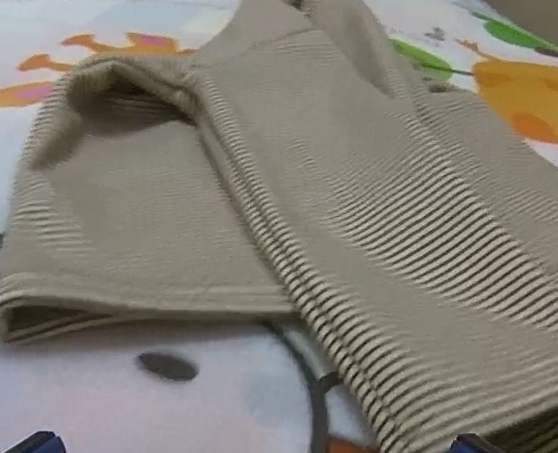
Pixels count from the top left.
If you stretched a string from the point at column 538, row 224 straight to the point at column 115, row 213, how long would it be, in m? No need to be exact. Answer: Around 0.20 m.
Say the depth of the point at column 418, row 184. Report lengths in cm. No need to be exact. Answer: Looks like 26 cm.
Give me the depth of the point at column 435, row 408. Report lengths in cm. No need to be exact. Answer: The camera is 16 cm from the point at column 435, row 408.
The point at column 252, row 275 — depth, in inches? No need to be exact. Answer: About 9 in from the camera.
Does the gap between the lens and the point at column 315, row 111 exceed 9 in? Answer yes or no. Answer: Yes
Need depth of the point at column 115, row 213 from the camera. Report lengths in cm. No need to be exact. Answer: That's 27 cm.
